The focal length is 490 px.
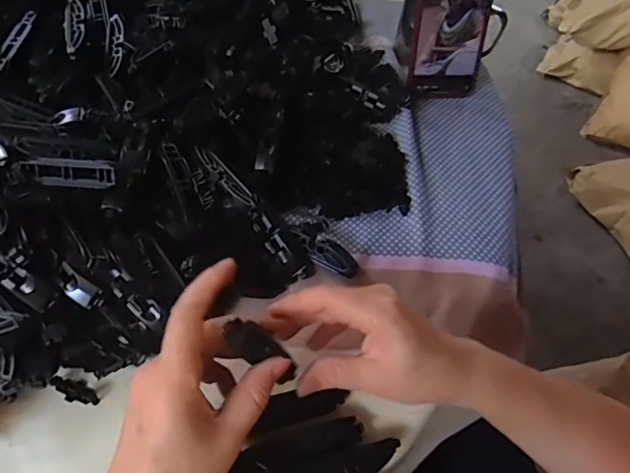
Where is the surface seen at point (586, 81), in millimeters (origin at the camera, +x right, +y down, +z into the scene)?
(1151, -660, 2050)

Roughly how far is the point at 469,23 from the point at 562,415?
0.386 meters

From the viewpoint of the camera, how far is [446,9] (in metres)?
0.498

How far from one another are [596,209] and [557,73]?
808 mm

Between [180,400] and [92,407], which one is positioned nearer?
[180,400]

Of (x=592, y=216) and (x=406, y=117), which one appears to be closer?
(x=406, y=117)

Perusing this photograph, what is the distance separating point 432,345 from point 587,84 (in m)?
2.220

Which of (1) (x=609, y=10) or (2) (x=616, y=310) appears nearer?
(2) (x=616, y=310)

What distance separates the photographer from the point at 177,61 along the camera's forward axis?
1.494 ft

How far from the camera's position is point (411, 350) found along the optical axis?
0.293 m

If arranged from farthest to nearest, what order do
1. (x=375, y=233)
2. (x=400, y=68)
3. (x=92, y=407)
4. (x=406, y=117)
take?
(x=400, y=68) > (x=406, y=117) > (x=375, y=233) > (x=92, y=407)

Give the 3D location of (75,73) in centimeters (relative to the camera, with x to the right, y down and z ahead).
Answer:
(-24.1, -16.3, 47.4)

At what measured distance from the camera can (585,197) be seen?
1.503 metres

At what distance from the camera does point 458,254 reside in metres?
0.420

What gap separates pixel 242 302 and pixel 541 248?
4.519ft

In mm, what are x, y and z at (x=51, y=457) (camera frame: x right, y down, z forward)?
(-166, 138, 310)

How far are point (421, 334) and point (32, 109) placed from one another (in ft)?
1.322

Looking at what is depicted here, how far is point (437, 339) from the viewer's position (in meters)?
0.308

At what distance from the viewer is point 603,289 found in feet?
4.745

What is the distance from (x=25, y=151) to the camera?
1.169ft

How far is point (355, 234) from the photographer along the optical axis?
16.71 inches

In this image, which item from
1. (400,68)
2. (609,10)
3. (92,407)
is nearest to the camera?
(92,407)

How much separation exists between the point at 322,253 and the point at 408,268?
0.075m
